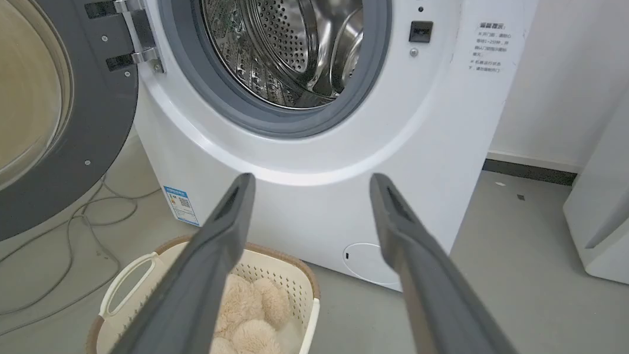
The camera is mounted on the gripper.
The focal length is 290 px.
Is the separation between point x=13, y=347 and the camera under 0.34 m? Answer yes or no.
No
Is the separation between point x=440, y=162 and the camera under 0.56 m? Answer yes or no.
Yes
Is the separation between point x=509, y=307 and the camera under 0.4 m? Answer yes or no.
No
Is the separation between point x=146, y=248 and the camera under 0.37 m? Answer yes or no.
No
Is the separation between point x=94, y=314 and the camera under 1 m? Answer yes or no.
Yes
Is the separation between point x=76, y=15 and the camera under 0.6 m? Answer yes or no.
Yes
